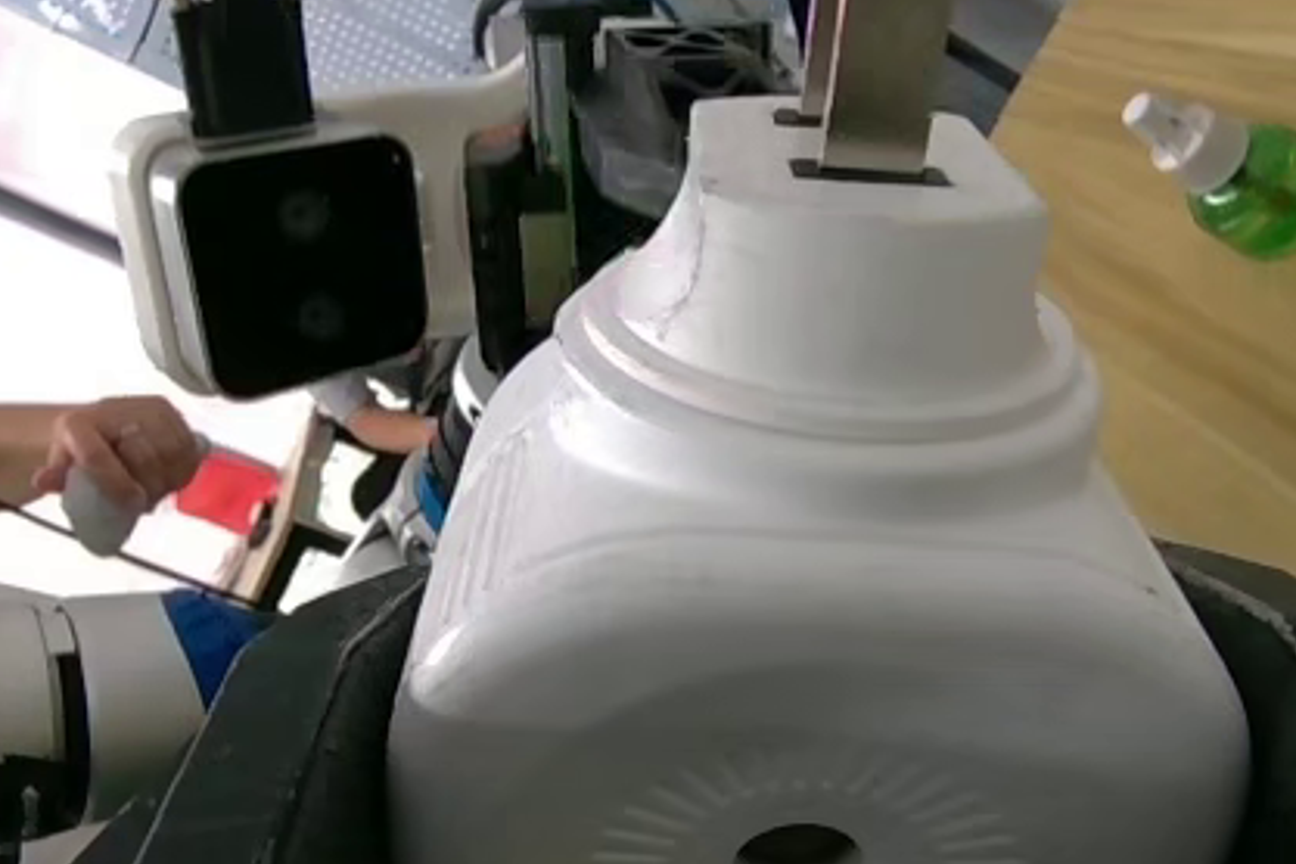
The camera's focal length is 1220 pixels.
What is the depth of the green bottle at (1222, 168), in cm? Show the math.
Physical size: about 3.6 cm
Opposite edges: (1194, 216), (1248, 126)
Size in pixels = sqrt((1248 - 1194)^2 + (216 - 126)^2) = 105 px
Distance from the camera = focal length * physical size / size in pixels = 1220 * 3.6 / 105 = 41.8 cm
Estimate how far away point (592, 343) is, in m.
0.08
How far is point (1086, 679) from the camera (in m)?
0.07
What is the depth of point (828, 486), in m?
0.07
